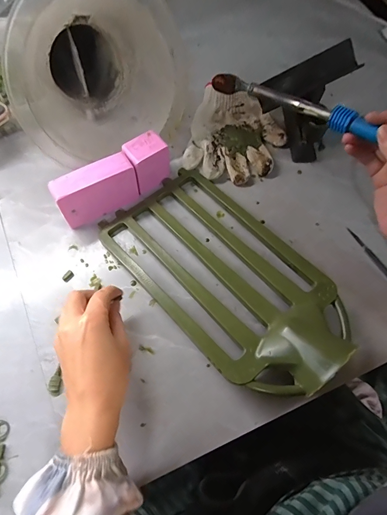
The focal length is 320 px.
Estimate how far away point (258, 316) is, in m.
0.365
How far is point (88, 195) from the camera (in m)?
0.418
